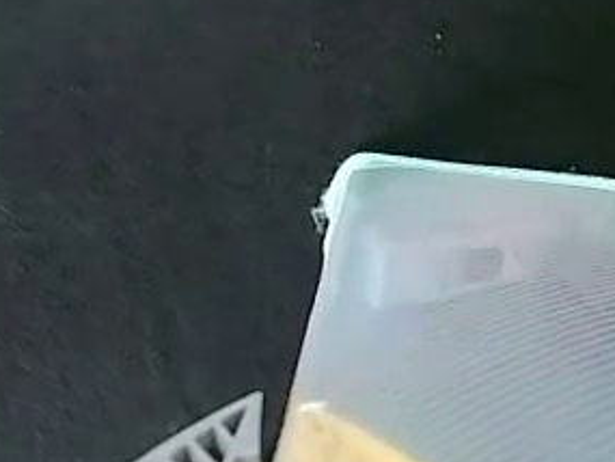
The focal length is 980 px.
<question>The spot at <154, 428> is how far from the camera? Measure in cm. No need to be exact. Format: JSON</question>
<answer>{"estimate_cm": 26}</answer>
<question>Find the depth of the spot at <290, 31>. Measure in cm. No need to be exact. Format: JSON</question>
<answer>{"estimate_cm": 24}</answer>
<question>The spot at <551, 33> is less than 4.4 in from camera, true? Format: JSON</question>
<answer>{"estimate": false}</answer>
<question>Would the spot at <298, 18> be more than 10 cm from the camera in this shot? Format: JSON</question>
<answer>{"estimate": true}</answer>
